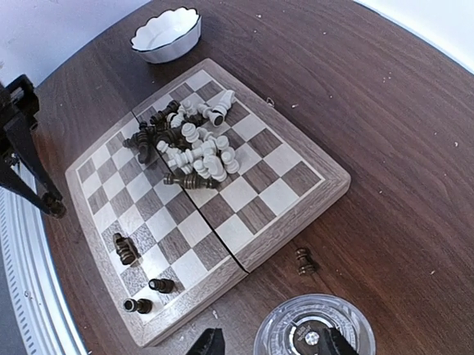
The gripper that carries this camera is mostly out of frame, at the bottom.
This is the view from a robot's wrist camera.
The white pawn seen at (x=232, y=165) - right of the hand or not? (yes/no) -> no
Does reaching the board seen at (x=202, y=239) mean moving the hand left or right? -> left
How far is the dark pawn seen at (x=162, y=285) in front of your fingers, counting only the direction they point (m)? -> 0.125
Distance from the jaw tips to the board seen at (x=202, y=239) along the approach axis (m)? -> 0.171
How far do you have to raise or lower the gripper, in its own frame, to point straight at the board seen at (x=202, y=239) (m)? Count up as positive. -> -0.065
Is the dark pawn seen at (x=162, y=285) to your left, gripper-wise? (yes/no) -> yes
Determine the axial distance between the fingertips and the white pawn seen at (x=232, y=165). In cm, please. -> 21.7
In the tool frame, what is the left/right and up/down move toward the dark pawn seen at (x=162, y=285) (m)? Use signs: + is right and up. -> [-0.101, -0.091]
